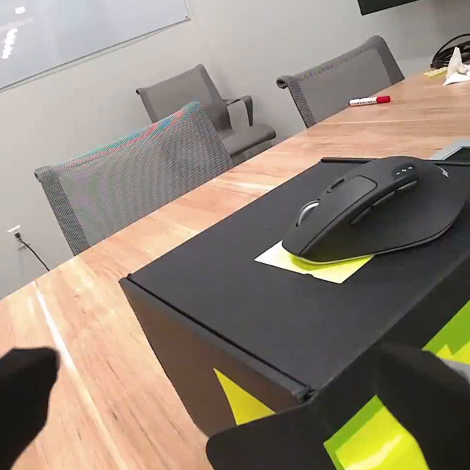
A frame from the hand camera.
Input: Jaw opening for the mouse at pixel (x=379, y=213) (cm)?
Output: About 5.4cm.
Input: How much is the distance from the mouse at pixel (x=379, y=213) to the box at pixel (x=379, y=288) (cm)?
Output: I'd say 5.2cm.
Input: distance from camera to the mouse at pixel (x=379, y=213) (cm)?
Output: The mouse at pixel (x=379, y=213) sits about 26.8cm away.
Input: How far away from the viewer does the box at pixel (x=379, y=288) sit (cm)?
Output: Somewhere near 23.4cm.
